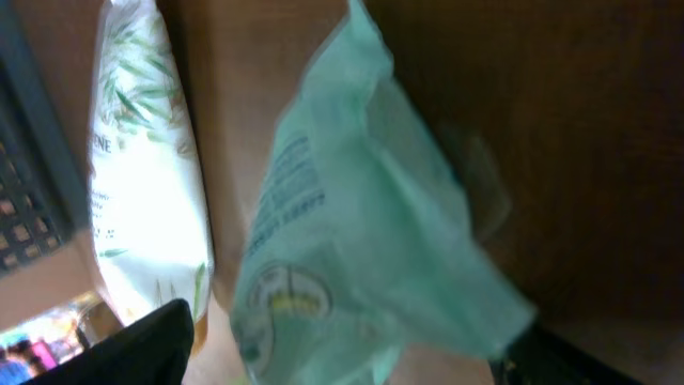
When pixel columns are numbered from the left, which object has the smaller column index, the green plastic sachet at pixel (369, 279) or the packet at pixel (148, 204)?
The packet
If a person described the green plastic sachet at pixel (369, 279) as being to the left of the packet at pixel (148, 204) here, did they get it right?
No
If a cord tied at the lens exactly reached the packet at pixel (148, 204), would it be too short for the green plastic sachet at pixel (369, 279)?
No
